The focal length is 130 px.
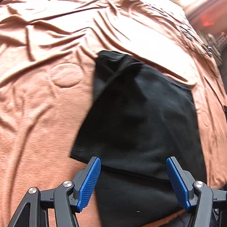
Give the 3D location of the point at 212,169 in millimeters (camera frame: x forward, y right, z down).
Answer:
(248, 268, 151)

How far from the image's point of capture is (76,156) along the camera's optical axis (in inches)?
5.76

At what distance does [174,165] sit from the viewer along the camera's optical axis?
9.0 cm

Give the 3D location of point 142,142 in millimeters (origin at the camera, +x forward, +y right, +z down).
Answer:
(180, 43, 43)

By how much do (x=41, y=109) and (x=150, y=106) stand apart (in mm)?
171

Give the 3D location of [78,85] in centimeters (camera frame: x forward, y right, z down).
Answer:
(19.0, -5.6, -4.4)

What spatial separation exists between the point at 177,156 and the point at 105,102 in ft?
0.51

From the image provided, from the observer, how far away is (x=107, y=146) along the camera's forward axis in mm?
162

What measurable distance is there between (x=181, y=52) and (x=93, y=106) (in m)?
0.46

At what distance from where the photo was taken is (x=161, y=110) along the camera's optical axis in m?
0.22

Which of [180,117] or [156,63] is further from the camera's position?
[156,63]

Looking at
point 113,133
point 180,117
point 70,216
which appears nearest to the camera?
point 70,216

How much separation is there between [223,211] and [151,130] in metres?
0.16

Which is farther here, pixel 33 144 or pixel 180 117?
pixel 180 117

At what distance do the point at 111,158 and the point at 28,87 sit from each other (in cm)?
15.7

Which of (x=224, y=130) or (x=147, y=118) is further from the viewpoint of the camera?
(x=224, y=130)

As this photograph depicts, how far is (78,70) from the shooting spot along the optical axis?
199 mm

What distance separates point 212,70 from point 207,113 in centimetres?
34.9

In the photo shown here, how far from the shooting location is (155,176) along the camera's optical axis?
16.2 cm

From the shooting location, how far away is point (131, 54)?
259 mm

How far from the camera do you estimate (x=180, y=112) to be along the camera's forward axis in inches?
9.67

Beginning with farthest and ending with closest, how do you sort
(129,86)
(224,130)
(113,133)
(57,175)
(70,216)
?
(224,130) > (129,86) > (113,133) > (57,175) > (70,216)

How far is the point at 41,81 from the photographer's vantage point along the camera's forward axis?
0.546ft
